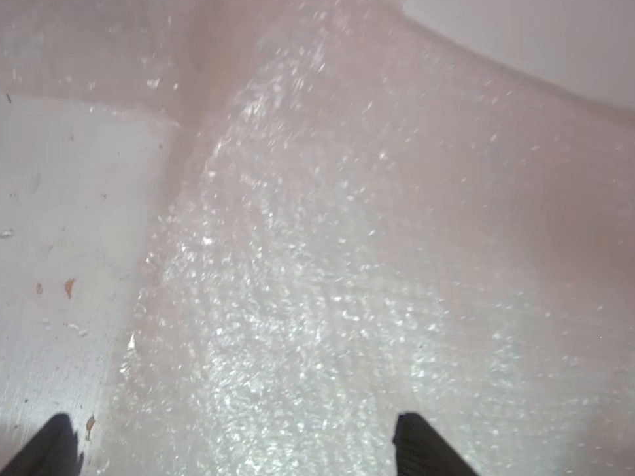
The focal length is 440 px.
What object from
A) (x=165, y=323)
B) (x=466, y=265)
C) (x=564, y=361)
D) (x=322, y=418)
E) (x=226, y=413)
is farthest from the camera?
(x=564, y=361)

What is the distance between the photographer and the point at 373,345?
274 mm

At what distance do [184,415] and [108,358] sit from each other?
48mm

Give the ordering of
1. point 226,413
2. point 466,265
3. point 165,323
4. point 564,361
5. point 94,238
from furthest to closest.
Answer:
1. point 564,361
2. point 466,265
3. point 226,413
4. point 165,323
5. point 94,238

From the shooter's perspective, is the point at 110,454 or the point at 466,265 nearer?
the point at 110,454

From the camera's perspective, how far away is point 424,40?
262 millimetres

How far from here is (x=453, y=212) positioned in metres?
0.292

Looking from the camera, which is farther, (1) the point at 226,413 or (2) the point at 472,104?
(2) the point at 472,104

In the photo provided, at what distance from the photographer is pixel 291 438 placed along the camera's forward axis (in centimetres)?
25.3

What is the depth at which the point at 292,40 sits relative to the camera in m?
0.218

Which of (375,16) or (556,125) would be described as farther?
(556,125)

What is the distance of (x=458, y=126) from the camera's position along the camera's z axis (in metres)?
0.284

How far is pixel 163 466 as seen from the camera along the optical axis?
216 millimetres

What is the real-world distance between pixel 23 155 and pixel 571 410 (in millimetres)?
404

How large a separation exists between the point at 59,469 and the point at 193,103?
0.153m

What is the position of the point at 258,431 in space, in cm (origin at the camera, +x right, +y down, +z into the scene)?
(-3.4, 9.5, 24.2)

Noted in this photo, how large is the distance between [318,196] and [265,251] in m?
0.040

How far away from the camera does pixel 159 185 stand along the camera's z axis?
0.193 metres

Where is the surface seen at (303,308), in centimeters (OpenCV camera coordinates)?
(-1.0, 3.5, 24.5)

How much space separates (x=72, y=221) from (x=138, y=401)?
87 millimetres

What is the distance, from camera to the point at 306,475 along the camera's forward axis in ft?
0.862

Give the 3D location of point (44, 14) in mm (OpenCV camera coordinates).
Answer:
(-113, -87, 157)
